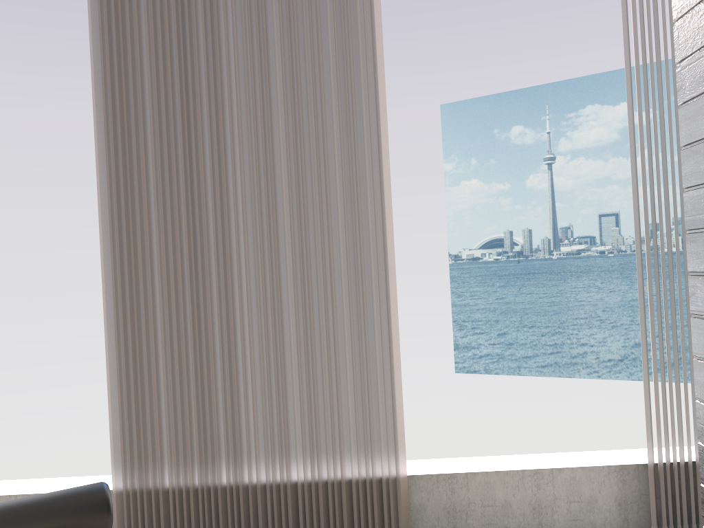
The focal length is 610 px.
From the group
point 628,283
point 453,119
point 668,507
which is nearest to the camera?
point 668,507

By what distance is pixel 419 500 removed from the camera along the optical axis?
2.38m

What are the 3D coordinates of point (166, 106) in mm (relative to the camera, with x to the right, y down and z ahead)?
(-711, -605, 2339)

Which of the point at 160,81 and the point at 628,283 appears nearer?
the point at 160,81

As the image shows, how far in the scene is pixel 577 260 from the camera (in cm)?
2986

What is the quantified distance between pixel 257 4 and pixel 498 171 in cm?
3078

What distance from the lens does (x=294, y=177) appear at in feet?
7.69

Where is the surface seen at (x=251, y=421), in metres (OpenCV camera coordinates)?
(-0.38, 0.61, 2.34)

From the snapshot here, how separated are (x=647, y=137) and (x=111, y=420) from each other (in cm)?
230

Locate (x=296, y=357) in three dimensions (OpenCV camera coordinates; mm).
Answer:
(-212, 357, 2336)

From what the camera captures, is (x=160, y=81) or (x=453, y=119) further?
(x=453, y=119)

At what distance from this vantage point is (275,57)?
2.33 metres

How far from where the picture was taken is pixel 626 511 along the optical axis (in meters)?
2.37

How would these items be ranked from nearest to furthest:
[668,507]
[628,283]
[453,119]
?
[668,507]
[628,283]
[453,119]

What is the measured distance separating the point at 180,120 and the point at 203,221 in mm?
394

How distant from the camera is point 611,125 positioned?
95.0ft

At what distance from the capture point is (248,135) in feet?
7.63

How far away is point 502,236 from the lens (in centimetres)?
3177

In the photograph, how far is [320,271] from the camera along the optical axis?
2.32 m

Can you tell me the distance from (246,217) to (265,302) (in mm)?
331

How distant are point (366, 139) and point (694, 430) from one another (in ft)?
5.43

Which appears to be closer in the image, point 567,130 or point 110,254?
point 110,254

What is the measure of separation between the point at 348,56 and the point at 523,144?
30.5 metres
